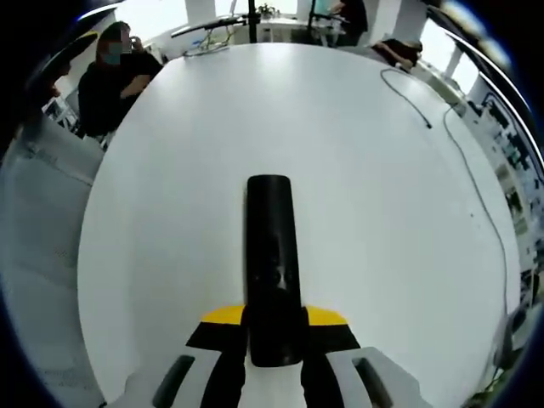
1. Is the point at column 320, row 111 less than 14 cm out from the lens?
No.
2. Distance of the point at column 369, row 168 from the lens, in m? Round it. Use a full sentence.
Along the camera's viewing axis, the point at column 369, row 168 is 0.19 m out.
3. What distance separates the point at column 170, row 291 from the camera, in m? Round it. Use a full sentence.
The point at column 170, row 291 has a depth from the camera of 0.14 m.
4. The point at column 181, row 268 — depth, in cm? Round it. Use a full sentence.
The point at column 181, row 268 sits 15 cm from the camera.
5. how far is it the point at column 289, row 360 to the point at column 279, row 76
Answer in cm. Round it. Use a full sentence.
The Euclidean distance from the point at column 289, row 360 to the point at column 279, row 76 measures 42 cm.
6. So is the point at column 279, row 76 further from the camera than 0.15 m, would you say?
Yes.
